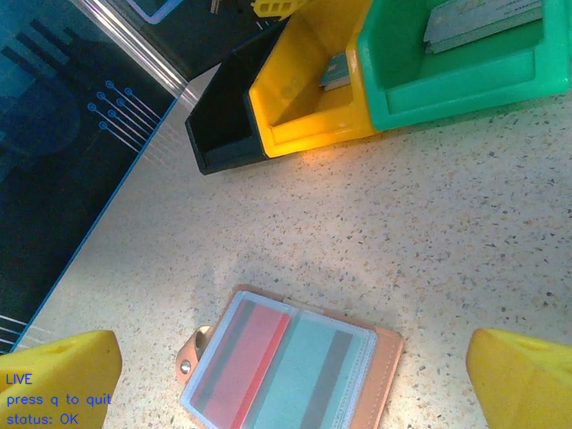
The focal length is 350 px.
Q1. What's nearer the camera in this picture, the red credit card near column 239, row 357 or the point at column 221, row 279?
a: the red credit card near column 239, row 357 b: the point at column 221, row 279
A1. a: the red credit card near column 239, row 357

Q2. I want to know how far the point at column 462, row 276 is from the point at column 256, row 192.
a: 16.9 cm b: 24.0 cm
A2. b: 24.0 cm

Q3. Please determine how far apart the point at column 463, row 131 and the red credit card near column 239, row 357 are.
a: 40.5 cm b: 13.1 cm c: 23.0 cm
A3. c: 23.0 cm

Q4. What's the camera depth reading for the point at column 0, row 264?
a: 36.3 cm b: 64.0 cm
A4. b: 64.0 cm

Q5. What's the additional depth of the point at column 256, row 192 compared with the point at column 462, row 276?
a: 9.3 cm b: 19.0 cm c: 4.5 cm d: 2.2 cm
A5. b: 19.0 cm

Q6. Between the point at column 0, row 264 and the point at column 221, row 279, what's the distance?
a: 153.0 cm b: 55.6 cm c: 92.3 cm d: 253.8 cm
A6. b: 55.6 cm

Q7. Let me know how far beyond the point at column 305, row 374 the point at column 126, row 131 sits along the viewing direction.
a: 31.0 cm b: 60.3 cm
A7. b: 60.3 cm

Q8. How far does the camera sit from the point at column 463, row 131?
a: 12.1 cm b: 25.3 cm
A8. b: 25.3 cm

